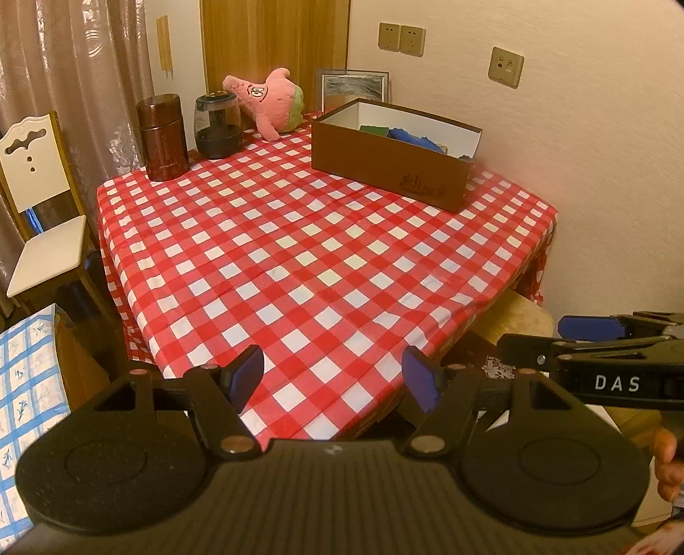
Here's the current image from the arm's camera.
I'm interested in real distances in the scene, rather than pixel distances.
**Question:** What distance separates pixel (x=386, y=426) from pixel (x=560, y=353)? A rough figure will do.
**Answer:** The distance is about 98 cm.

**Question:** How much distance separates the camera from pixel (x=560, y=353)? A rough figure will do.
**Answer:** That's 14 cm.

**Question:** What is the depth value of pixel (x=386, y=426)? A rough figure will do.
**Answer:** About 101 cm.

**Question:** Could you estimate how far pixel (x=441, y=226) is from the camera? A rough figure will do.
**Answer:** Depth: 59 cm.

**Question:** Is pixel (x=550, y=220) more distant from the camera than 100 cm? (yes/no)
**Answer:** no

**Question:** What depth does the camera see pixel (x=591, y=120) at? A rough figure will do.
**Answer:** Somewhere near 50 cm.

